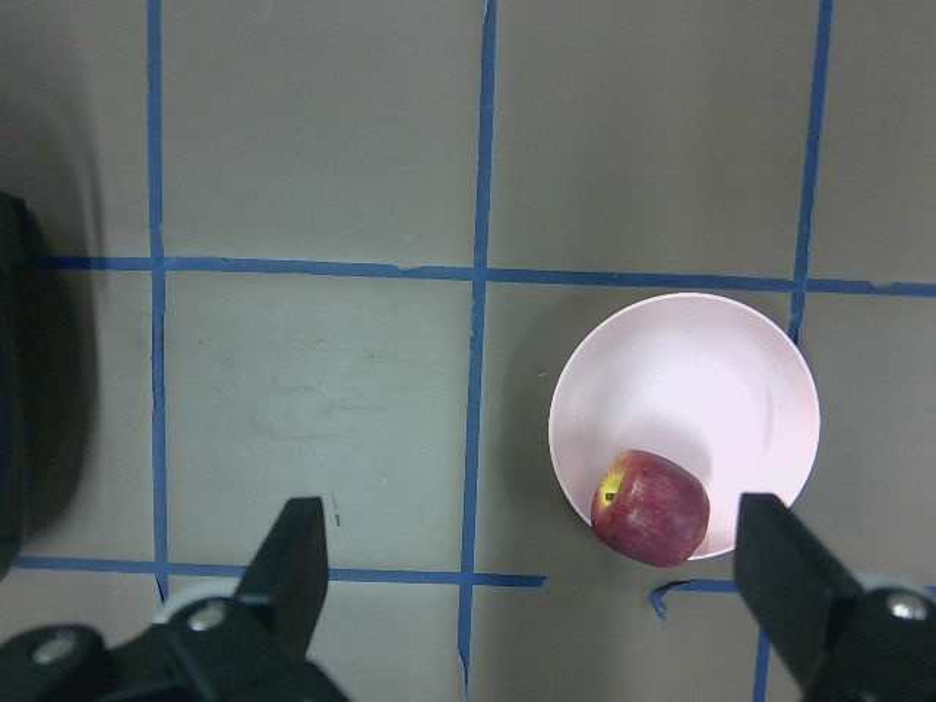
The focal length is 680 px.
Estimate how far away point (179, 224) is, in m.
0.50
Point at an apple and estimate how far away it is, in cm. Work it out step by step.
Pixel: (648, 503)
Endpoints: (600, 484), (703, 536)
Size in pixels = √((703 − 600)² + (536 − 484)²) = 115 px
True size ≈ 7.6 cm
Depth = focal length × true size ÷ size in pixels = 680 × 7.6 ÷ 115 = 44.9 cm
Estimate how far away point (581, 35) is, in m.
0.49
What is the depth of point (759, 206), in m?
0.50
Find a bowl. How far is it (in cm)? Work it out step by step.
Pixel: (691, 379)
Endpoints: (560, 377), (812, 464)
Size in pixels = √((812 − 560)² + (464 − 377)²) = 267 px
True size ≈ 19.5 cm
Depth = focal length × true size ÷ size in pixels = 680 × 19.5 ÷ 267 = 49.7 cm
